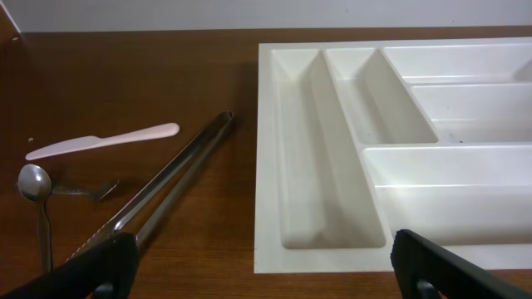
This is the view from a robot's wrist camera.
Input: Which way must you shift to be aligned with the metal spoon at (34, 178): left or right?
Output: Left, no doubt.
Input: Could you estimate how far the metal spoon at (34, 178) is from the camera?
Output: Estimated at 26.7 centimetres.
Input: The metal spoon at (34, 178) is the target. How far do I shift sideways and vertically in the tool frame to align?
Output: Move 23.2 centimetres to the left and 7.1 centimetres down.
